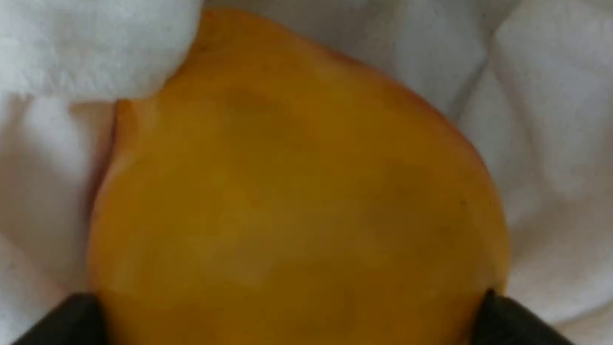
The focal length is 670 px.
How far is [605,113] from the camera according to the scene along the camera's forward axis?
131 millimetres

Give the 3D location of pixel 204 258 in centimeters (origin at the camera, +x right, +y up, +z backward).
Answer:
(-1.6, -1.3, -10.2)

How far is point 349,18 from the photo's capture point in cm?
14.8

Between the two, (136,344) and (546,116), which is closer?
(136,344)

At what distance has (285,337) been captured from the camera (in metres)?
0.099

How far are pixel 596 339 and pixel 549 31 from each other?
2.34 inches

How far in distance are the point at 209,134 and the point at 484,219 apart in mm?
48

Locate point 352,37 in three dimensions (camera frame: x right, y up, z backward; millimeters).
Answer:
(10, 30, -150)

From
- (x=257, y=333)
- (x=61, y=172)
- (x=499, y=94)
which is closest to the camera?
(x=257, y=333)

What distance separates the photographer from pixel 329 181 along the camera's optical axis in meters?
0.104

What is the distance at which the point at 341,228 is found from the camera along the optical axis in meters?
0.103

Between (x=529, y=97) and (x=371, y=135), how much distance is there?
1.85 inches

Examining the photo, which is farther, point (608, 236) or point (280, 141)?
point (608, 236)

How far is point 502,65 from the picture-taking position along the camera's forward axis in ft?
0.469

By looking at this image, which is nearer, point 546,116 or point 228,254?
point 228,254

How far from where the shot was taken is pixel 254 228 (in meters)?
0.102

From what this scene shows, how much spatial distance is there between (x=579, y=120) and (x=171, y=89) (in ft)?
0.258

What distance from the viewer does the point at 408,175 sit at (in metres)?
0.108

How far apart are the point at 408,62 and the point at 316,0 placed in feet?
0.081

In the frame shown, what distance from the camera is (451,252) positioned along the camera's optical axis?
10.8cm

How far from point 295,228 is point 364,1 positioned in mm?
66

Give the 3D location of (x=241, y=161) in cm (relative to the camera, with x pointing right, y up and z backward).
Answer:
(-1.0, 0.2, -10.6)

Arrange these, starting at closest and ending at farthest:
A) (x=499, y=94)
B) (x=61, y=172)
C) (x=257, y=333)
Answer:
(x=257, y=333), (x=61, y=172), (x=499, y=94)
